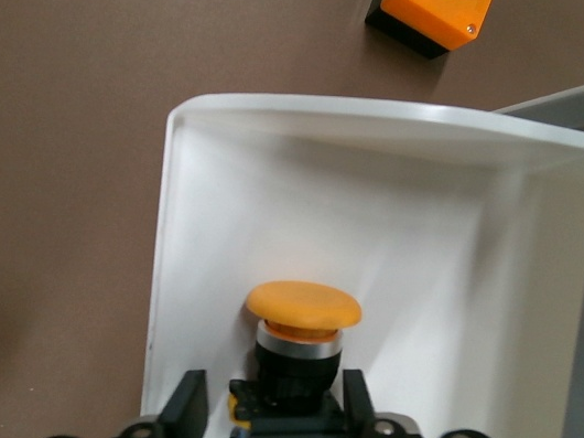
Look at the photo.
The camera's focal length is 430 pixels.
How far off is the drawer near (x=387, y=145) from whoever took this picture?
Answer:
Looks like 5.8 in.
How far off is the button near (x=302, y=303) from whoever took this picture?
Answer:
Looks like 5.5 in.
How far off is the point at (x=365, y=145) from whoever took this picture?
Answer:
Looks like 5.9 in.
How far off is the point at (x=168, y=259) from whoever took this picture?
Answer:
Looks like 5.7 in.
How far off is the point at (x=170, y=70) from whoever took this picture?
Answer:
Looks like 13.5 in.
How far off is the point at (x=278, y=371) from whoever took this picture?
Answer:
Looks like 5.6 in.
